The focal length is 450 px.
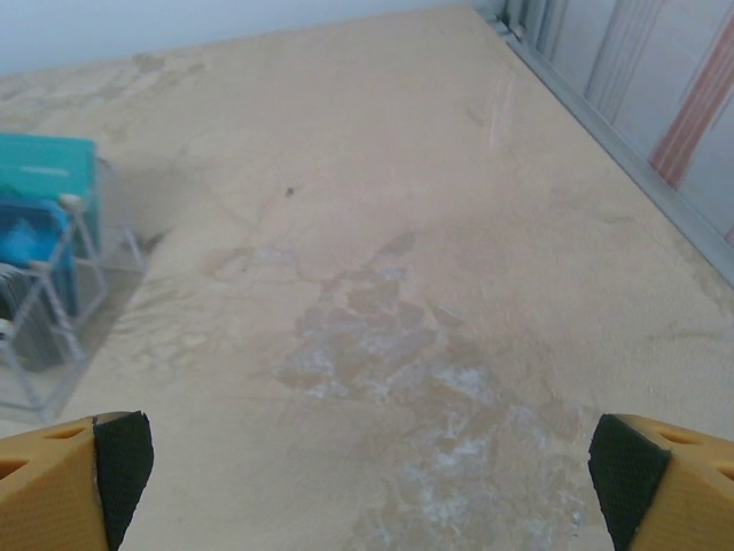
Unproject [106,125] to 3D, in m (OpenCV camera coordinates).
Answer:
(-0.213, -0.121, 0.369)

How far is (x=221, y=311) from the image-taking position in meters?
0.247

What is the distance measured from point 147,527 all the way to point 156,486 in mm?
16

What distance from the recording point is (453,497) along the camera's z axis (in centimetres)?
18.3

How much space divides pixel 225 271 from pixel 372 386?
11.2 cm

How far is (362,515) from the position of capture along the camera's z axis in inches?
7.11

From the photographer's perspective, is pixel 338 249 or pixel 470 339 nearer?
pixel 470 339

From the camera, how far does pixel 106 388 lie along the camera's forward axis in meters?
0.222

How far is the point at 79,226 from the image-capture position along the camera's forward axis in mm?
220

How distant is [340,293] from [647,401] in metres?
0.156

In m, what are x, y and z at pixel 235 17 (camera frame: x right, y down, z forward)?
(-0.138, -0.273, 0.480)

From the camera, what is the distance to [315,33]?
45.1 centimetres

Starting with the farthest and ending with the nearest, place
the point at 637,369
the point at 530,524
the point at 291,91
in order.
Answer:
the point at 291,91 > the point at 637,369 > the point at 530,524

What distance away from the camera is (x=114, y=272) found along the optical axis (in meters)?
0.269

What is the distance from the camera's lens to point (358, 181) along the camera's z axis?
12.10 inches

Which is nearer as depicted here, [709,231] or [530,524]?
[530,524]

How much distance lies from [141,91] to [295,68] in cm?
13.9

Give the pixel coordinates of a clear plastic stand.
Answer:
[68,300]
